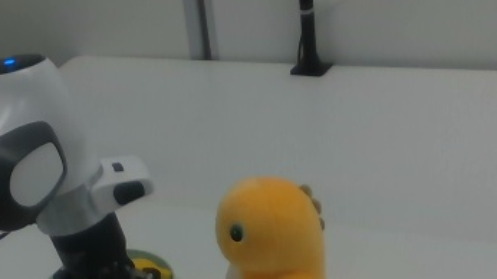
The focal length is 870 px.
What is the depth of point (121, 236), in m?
0.942
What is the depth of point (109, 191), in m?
0.890
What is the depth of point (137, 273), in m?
0.943
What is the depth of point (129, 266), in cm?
95.1
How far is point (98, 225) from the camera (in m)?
0.916
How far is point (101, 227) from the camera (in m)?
0.910
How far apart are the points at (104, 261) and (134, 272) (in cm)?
3.9
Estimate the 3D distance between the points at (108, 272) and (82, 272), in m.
0.033
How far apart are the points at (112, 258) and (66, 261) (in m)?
0.049
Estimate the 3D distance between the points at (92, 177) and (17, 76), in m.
0.130
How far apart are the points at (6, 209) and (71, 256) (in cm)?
15.1
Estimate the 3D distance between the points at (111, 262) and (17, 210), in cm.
16.6
